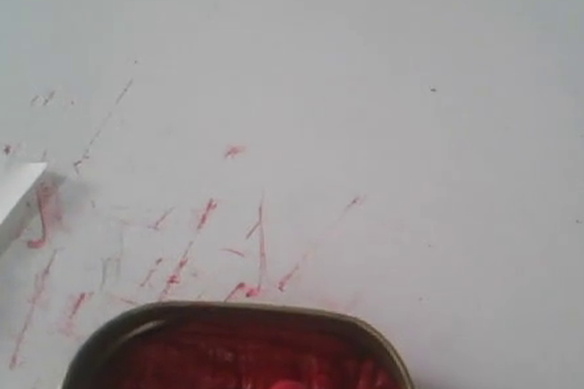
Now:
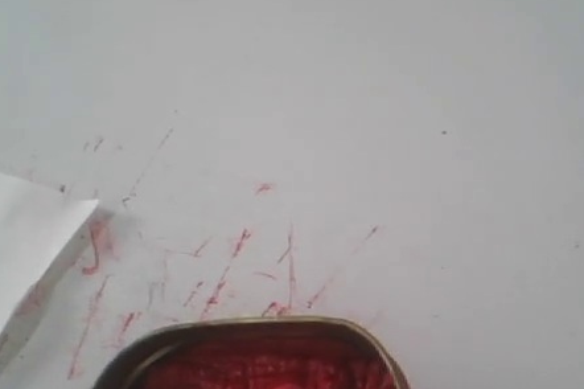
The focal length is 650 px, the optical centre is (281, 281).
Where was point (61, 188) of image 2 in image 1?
[5, 149]
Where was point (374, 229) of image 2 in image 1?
[355, 200]
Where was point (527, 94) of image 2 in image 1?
[526, 48]
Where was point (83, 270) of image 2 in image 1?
[29, 243]
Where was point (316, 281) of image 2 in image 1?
[289, 258]
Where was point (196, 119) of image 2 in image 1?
[157, 71]
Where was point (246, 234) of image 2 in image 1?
[212, 205]
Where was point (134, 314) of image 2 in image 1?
[85, 294]
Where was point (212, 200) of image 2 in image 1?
[174, 165]
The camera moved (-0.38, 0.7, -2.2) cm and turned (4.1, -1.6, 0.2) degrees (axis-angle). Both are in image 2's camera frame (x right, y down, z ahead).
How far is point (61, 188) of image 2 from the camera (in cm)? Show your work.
Same point in image 1: (5, 149)
Lens distortion: small
Corrected for the turn = (5, 149) rotated by (-4.1, 1.6, -0.2) degrees = (29, 199)
Shift in x = 29 - 61 = -32 px
Pixels from centre = 29 - 281 = -252 px
Depth = (focal length × move right - pixels from centre × move ahead) / shift = (650 × (-0.38) - (-252) × (-2.2)) / (-32) = (-247 - 554.4) / (-32) = -801.4 / (-32) = 25.0 cm
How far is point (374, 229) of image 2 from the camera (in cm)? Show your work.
Same point in image 1: (355, 200)
Lens distortion: small
Corrected for the turn = (355, 200) rotated by (-4.1, 1.6, -0.2) degrees = (373, 246)
Shift in y = 246 - 229 = 17 px
Pixels from centre = 246 - 281 = -35 px
Depth = (focal length × move down - pixels from centre × move ahead) / shift = (650 × 0.7 - (-35) × (-2.2)) / 17 = (455 - 77) / 17 = 378 / 17 = 22.2 cm
